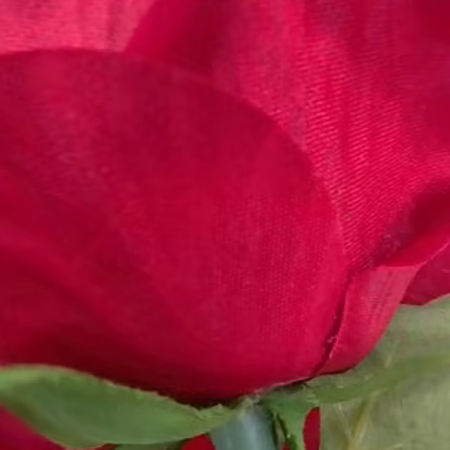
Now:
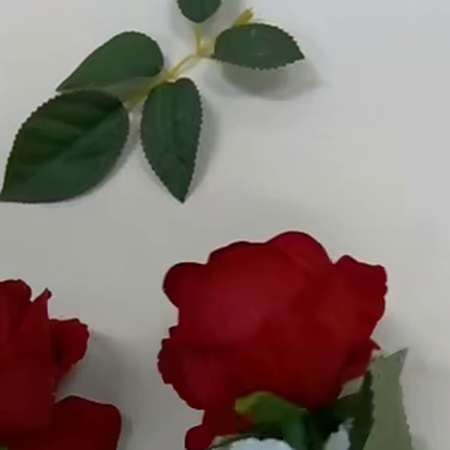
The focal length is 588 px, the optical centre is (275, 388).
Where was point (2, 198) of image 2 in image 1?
out of view
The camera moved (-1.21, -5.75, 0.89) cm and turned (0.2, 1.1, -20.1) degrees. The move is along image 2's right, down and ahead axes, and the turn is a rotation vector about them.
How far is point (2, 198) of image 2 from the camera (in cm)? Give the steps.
Match in image 1: out of view, so can't triangulate
Depth by eye ~ 29.1 cm
